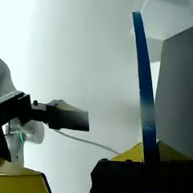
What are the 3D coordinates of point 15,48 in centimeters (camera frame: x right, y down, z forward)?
(-84.5, -43.8, 156.8)

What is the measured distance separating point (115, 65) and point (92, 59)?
0.208 meters

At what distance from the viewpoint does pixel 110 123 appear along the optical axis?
1.612m

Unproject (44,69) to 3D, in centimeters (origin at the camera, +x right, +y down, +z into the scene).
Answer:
(-50.2, -24.1, 157.3)

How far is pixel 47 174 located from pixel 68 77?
1.017m

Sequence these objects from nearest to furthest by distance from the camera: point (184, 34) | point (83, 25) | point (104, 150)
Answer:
point (184, 34), point (83, 25), point (104, 150)

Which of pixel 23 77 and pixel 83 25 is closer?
pixel 83 25

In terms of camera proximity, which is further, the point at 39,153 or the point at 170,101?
the point at 39,153

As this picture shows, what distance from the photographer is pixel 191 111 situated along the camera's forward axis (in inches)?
13.09

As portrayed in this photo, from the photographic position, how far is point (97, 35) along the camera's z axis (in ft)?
4.716

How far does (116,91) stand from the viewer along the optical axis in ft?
5.028

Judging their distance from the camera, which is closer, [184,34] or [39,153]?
[184,34]

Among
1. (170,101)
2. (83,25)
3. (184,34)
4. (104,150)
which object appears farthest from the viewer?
(104,150)

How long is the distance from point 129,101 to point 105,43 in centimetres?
55.1

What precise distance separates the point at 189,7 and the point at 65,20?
4.533ft

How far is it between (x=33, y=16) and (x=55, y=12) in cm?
24.5

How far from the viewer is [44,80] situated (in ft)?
5.227

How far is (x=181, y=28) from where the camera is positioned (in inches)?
15.82

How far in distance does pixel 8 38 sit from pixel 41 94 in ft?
2.222

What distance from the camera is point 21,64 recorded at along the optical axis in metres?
1.589

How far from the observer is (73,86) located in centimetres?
157.7

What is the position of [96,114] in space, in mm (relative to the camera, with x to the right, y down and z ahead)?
(-7, 161, 1609)

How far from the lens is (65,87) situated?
1.586m
